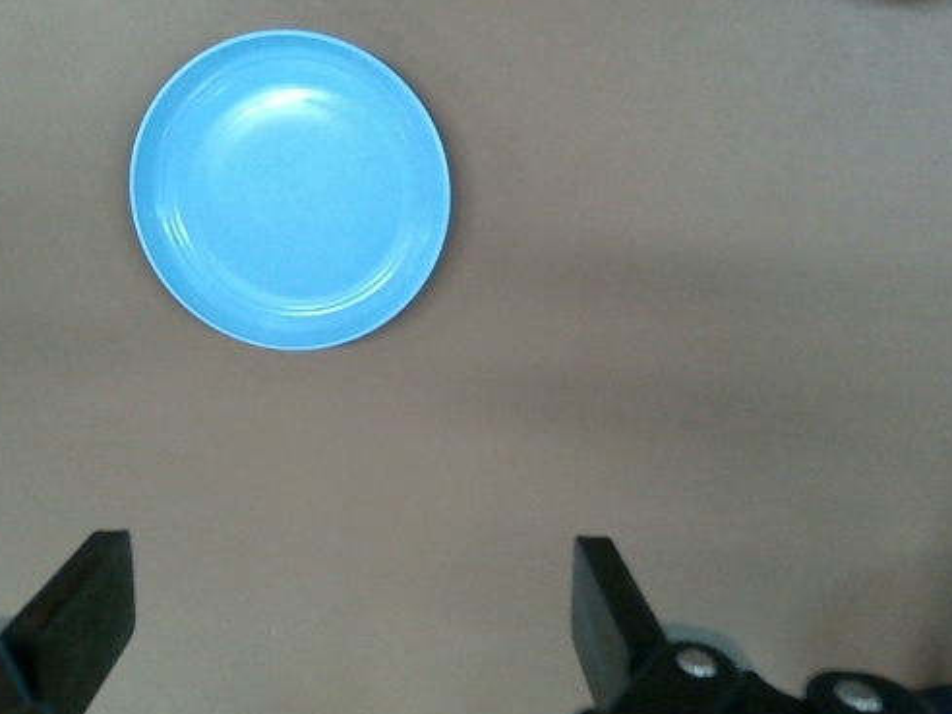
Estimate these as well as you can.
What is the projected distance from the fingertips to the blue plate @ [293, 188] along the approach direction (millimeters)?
331 millimetres
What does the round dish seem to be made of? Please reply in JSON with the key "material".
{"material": "plastic or glazed ceramic"}
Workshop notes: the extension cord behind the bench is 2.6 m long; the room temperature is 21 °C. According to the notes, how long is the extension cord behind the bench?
The extension cord is 2.6 m long.
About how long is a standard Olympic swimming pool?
A standard Olympic swimming pool is 50 metres long.
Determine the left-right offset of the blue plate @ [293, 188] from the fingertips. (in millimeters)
61 millimetres left
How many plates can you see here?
Just one plate.
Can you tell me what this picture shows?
A shiny blue plate lies on a plain brownish-grey surface, with the two dark jaws of a gripper reaching in from the bottom edge.
